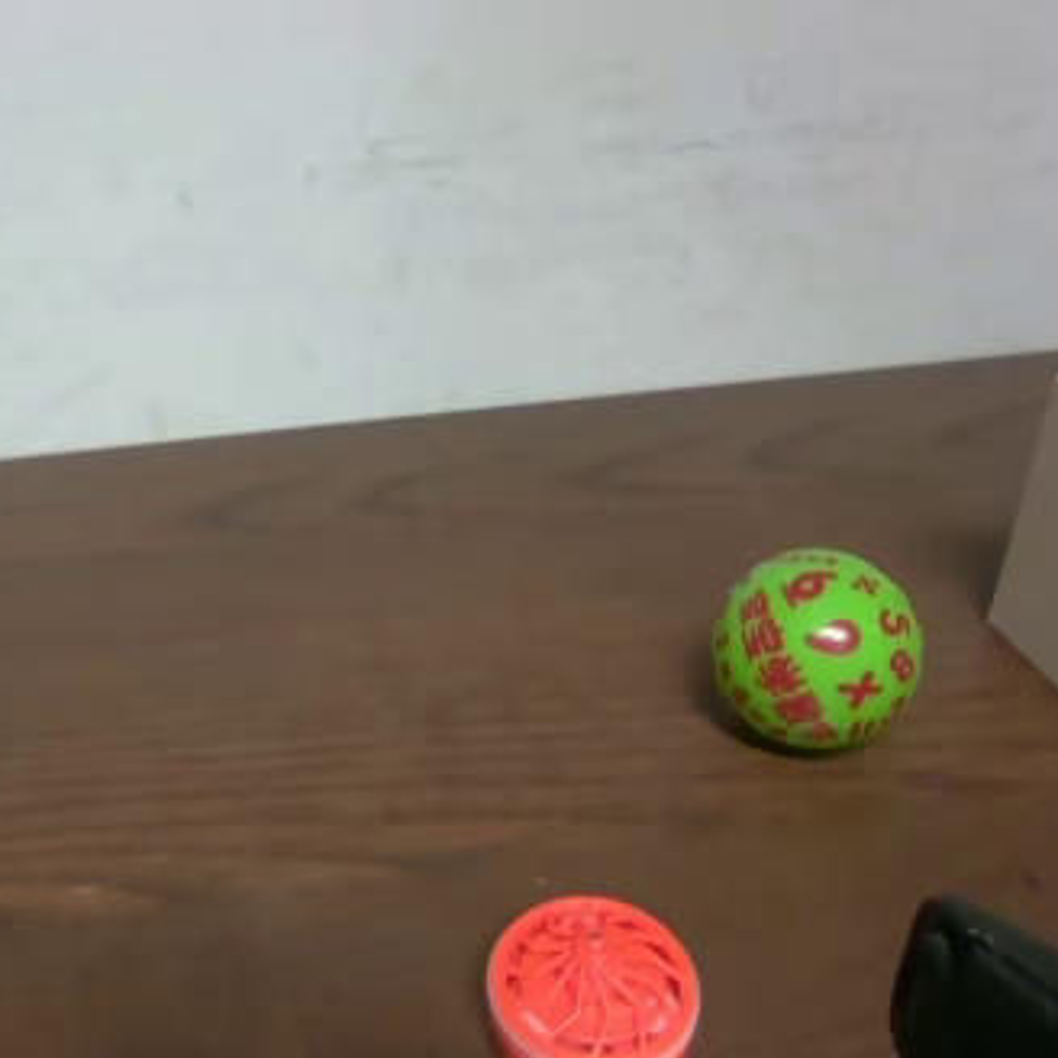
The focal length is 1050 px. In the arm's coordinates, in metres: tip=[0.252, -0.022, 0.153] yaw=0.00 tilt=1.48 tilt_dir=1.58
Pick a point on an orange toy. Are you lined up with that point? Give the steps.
Orange toy: pixel (591, 972)
Going straight down, the gripper lands: below the image
Error right in the image ≈ 0.045 m
Error up in the image ≈ 0.108 m
Image right, in the arm's axes = (cos(yaw), sin(yaw)) = (cos(0.00), sin(0.00)) = (1.000, 0.000)
Image up, in the arm's axes = (-sin(yaw), cos(yaw)) = (0.000, 1.000)
Move = error right · image right + error up · image up = 0.045 · (1.000, 0.000) + 0.108 · (0.000, 1.000) = (0.045, 0.108) m
Target = tip + move = (0.252, -0.022) + (0.045, 0.108) = (0.297, 0.086) m
Length of the move = √(0.045² + 0.108²) = 0.117 m
Lined up (within 0.02 m)? 0.117 ≥ 0.02, so no
